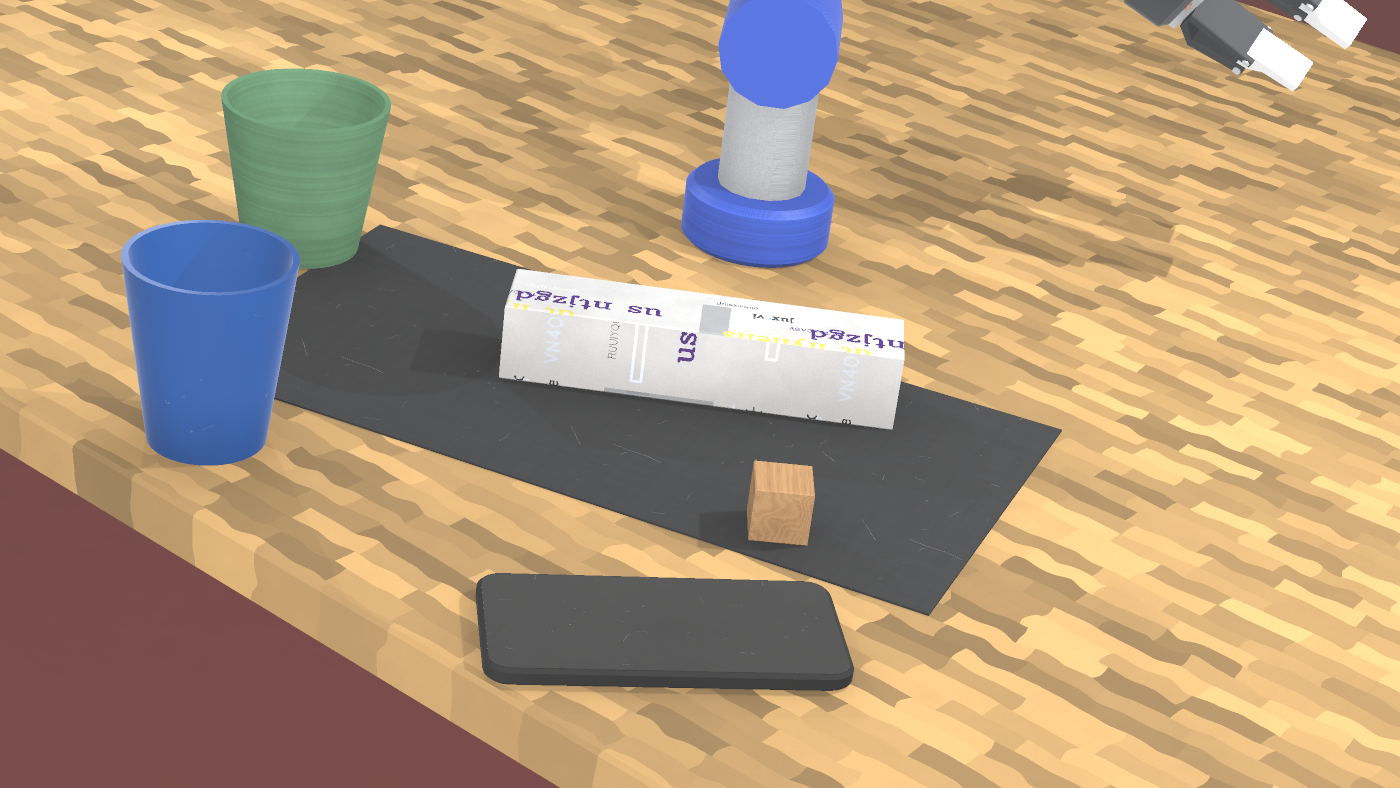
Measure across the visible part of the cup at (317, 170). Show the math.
True size ≈ 7.6 cm
Edge pixels: (229, 149), (372, 183)
Size in pixels = √((372 - 229)² + (183 - 149)²) = 147 px
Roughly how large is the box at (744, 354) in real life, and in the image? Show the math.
True size ≈ 19.7 cm
Edge pixels: (504, 322), (901, 375)
Size in pixels = √((901 - 504)² + (375 - 322)²) = 401 px
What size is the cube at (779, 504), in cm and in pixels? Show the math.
True size ≈ 3.7 cm
Edge pixels: (776, 542), (784, 463)
Size in pixels = √((784 - 776)² + (542 - 463)²) = 79 px
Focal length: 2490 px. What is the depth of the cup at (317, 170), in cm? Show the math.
Distance = focal length · true size / size in pixels = 2490 · 7.6 / 147 = 128.7 cm
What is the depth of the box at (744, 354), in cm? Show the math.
Distance = focal length · true size / size in pixels = 2490 · 19.7 / 401 = 122.3 cm
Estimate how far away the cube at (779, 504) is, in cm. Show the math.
Distance = focal length · true size / size in pixels = 2490 · 3.7 / 79 = 116.6 cm
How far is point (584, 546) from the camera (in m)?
1.112
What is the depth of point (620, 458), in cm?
118.5
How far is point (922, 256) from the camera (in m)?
1.437
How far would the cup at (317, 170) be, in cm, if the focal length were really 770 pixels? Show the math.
Distance = focal length · true size / size in pixels = 770 · 7.6 / 147 = 39.8 cm
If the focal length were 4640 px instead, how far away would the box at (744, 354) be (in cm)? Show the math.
Distance = focal length · true size / size in pixels = 4640 · 19.7 / 401 = 228.0 cm
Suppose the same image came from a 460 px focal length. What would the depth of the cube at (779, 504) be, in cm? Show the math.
Distance = focal length · true size / size in pixels = 460 · 3.7 / 79 = 21.5 cm
